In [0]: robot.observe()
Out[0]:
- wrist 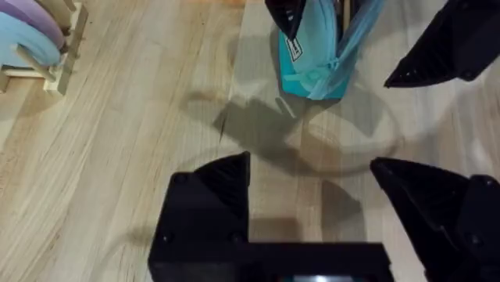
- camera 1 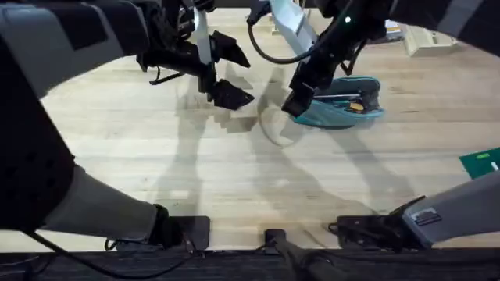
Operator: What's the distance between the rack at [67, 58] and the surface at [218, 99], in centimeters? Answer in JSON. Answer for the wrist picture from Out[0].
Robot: {"answer_cm": 18.4}
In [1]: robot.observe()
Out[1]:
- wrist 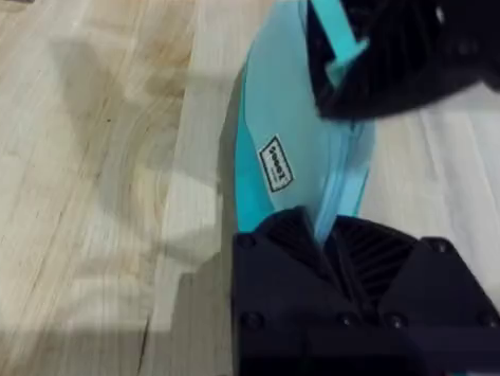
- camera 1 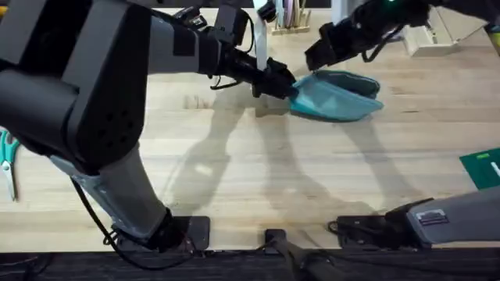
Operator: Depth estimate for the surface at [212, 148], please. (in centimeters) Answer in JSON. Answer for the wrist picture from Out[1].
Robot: {"answer_cm": 29.1}
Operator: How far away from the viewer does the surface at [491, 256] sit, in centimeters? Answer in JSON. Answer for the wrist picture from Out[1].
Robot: {"answer_cm": 32.2}
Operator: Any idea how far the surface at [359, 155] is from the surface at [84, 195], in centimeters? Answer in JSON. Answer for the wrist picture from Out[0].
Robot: {"answer_cm": 29.7}
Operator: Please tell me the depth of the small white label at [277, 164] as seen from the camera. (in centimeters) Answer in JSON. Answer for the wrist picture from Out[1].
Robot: {"answer_cm": 21.2}
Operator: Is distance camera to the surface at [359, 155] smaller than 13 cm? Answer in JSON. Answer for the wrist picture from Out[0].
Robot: {"answer": false}
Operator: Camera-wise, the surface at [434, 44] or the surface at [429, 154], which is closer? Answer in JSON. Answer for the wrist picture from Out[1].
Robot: {"answer": "surface at [434, 44]"}
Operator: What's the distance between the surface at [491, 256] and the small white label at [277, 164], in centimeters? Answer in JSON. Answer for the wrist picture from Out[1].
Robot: {"answer_cm": 22.2}
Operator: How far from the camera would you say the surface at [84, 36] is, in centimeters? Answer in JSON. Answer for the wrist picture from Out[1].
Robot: {"answer_cm": 30.8}
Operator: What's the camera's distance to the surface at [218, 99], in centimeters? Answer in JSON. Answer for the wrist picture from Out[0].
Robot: {"answer_cm": 33.9}
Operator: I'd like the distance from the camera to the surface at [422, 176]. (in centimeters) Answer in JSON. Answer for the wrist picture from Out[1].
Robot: {"answer_cm": 34.3}
